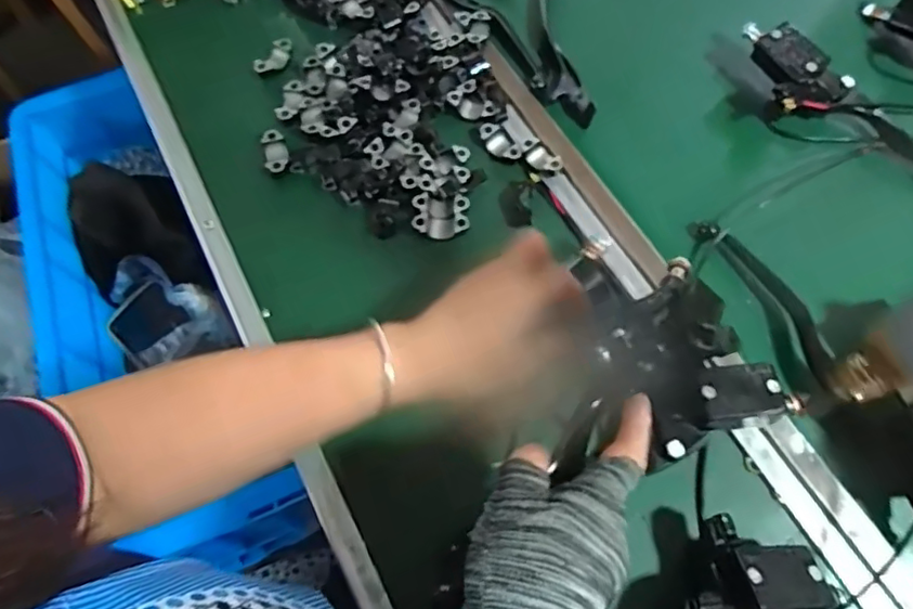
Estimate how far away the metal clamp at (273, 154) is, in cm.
53.3
